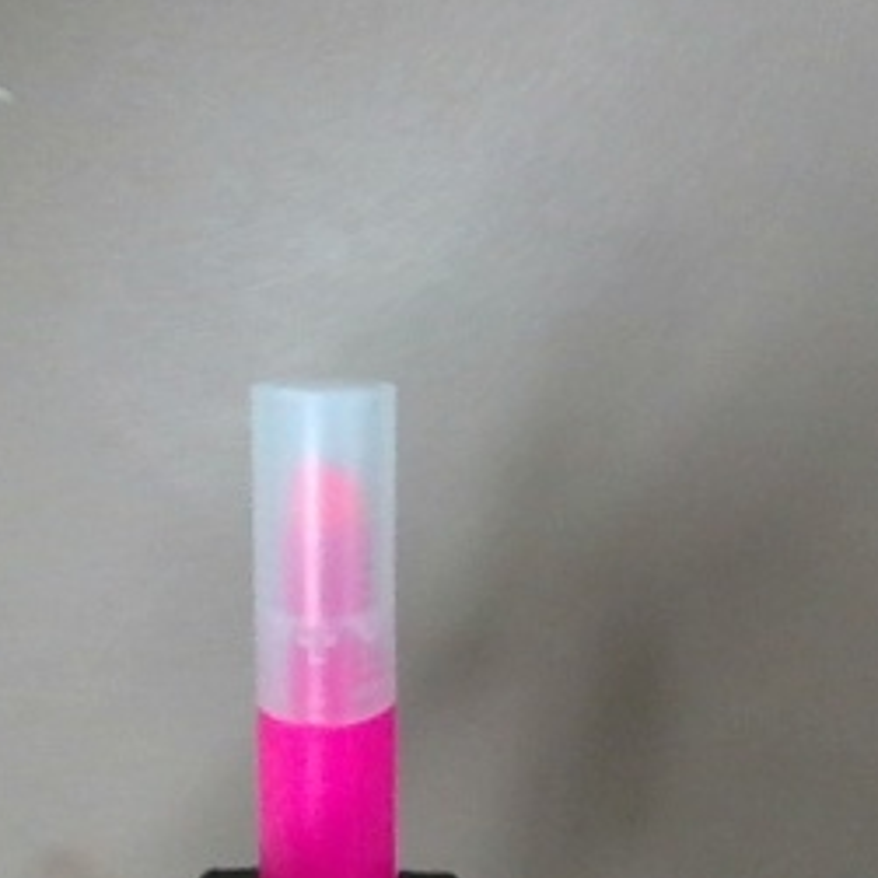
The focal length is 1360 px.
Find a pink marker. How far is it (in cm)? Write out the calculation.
Position in the image: (316, 435)
Edges: (260, 825), (393, 825)
Span in the image = 393 - 260 = 133 px
True span: about 1.5 cm
Distance from the camera = focal length * true span / span in the image = 1360 * 1.5 / 133 = 15.3 cm
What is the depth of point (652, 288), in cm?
30.4
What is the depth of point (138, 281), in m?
0.31
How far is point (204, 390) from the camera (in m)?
0.31
